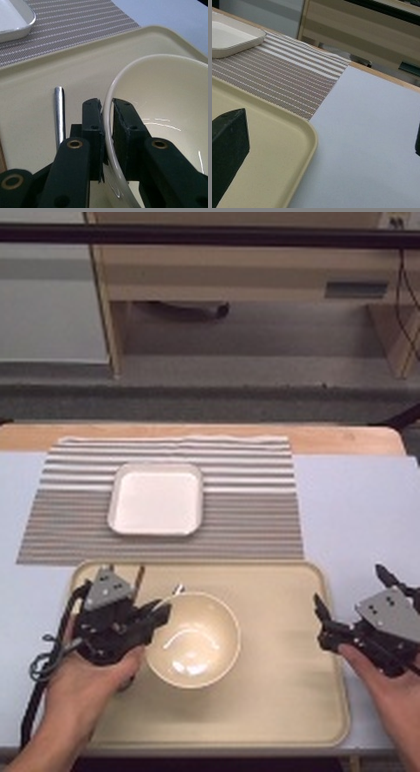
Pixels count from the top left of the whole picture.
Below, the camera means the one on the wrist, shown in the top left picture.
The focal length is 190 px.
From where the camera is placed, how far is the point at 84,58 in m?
0.226

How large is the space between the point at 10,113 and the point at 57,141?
4.8cm

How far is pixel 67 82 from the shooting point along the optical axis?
198 mm

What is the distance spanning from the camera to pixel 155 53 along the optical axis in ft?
0.900

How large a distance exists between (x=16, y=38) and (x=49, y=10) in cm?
8.7

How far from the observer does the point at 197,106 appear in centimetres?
14.3

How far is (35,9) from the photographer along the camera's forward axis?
0.866 feet

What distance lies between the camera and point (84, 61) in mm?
224

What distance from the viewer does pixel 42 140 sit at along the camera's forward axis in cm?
15.4

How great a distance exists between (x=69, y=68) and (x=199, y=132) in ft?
0.462

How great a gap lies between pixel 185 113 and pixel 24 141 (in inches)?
5.07

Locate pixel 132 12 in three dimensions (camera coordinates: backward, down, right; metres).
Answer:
(-0.334, -0.160, 0.049)

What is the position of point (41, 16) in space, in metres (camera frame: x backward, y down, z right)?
(-0.258, -0.125, -0.089)

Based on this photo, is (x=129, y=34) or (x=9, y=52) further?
(x=129, y=34)

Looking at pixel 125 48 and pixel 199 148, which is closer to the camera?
pixel 199 148

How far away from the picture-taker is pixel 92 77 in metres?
0.212

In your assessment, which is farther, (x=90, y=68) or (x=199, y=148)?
(x=90, y=68)
